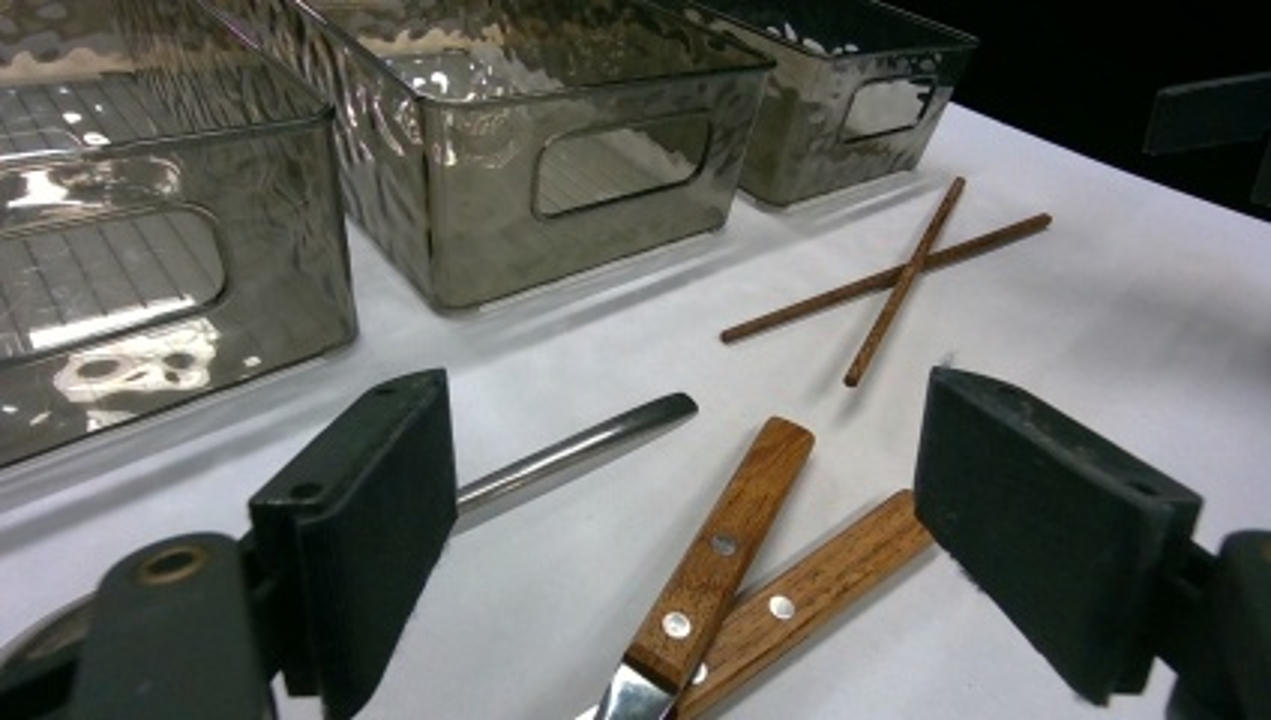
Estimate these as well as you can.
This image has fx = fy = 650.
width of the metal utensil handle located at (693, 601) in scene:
14 millimeters.
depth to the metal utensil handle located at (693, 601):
141 millimeters.
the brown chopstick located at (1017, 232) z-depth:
356 millimeters.
